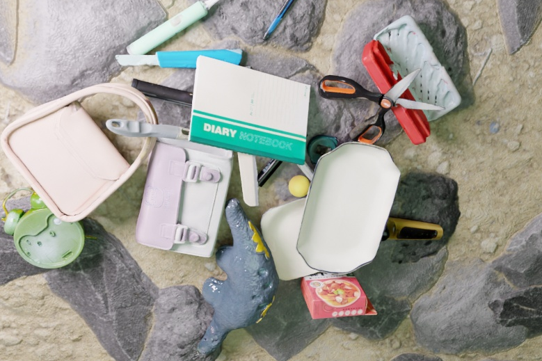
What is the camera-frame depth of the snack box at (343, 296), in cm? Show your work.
Opposite edges: (302, 279), (376, 313)
Actual size across the line of sight ≈ 15.9 cm
Size in pixels = √((376 - 302)² + (313 - 279)²) = 81 px
Focal length ≈ 640 px
Distance from the camera = focal length · actual size / size in pixels = 640 · 15.9 / 81 = 125.6 cm
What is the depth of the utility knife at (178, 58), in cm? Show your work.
Opposite edges: (117, 61), (242, 57)
Actual size across the line of sight ≈ 20.9 cm
Size in pixels = √((242 - 117)² + (61 - 57)²) = 125 px
Distance from the camera = focal length · actual size / size in pixels = 640 · 20.9 / 125 = 107.0 cm
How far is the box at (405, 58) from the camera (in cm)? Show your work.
Opposite edges: (381, 29), (437, 118)
Actual size across the line of sight ≈ 18.3 cm
Size in pixels = √((437 - 381)² + (118 - 29)²) = 105 px
Distance from the camera = focal length · actual size / size in pixels = 640 · 18.3 / 105 = 111.5 cm
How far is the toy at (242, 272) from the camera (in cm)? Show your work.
Opposite edges: (240, 205), (198, 351)
Actual size across the line of sight ≈ 28.5 cm
Size in pixels = √((240 - 198)² + (351 - 205)²) = 152 px
Distance from the camera = focal length · actual size / size in pixels = 640 · 28.5 / 152 = 120.0 cm
